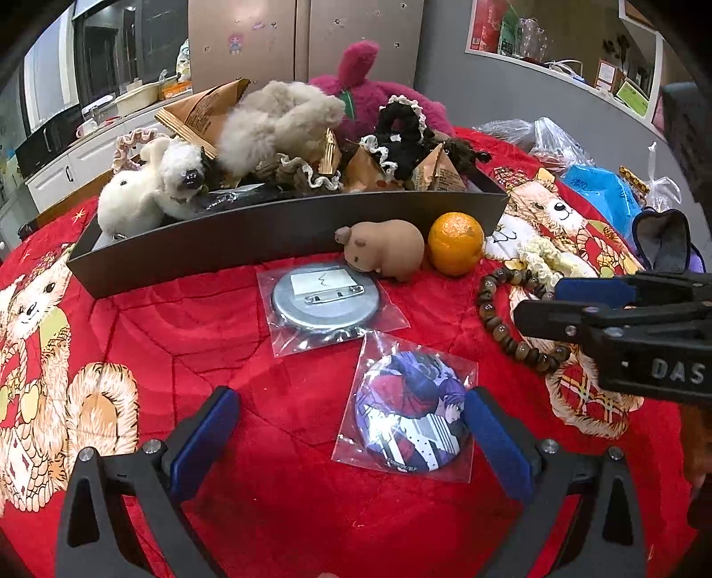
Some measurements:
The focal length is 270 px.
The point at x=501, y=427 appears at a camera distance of 7.7 cm.
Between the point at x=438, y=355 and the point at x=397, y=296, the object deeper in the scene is the point at x=397, y=296.
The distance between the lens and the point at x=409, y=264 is 14.1 cm.
